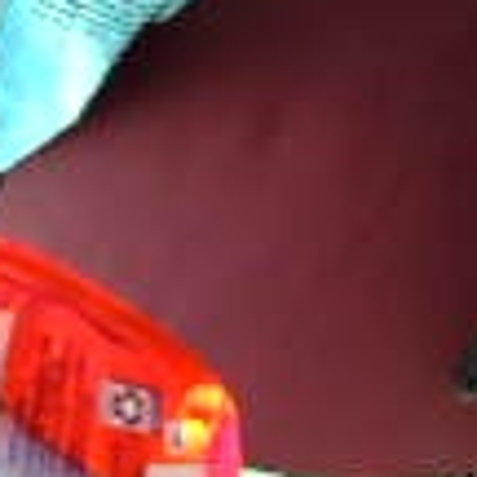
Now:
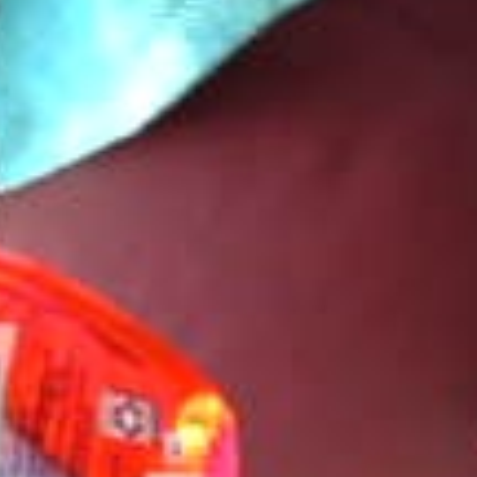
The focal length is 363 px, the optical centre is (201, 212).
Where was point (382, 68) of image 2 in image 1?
[295, 32]
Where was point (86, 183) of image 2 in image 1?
[37, 164]
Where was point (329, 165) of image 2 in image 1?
[256, 131]
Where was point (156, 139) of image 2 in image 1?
[95, 114]
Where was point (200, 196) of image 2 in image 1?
[145, 171]
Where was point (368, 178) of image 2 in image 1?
[296, 140]
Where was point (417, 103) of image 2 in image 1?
[335, 62]
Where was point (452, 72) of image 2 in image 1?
[368, 28]
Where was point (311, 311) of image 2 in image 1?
[262, 275]
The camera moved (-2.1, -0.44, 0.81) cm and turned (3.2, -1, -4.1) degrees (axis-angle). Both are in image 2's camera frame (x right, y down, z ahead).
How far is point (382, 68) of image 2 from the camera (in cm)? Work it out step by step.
Same point in image 1: (295, 32)
Lens distortion: too large to triangulate
Depth by eye ≈ 10.0 cm
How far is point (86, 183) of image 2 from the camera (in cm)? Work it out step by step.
Same point in image 1: (37, 164)
Lens distortion: too large to triangulate
Depth by eye ≈ 18.2 cm
